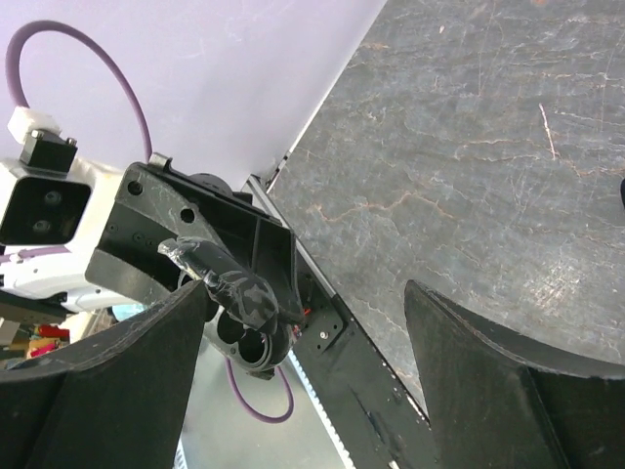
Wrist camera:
**What's the depth to pixel (192, 147)? Use centimeters.**
about 70.7 centimeters

**Let me know the depth of pixel (421, 272). Use centimeters.**
about 46.2 centimeters

**distance from camera to pixel (107, 360)? Use centimeters.**
about 7.6 centimeters

**I need to know if pixel (106, 130) is closer than 100 centimeters to the camera.**
yes

**Say which is more distant from the camera: pixel (129, 309) or pixel (164, 304).**
pixel (129, 309)

**need distance pixel (129, 309) to pixel (164, 304)
Use centimeters.**
about 81.4 centimeters

**What's the camera's distance to pixel (354, 323)? Use centimeters.**
about 51.2 centimeters

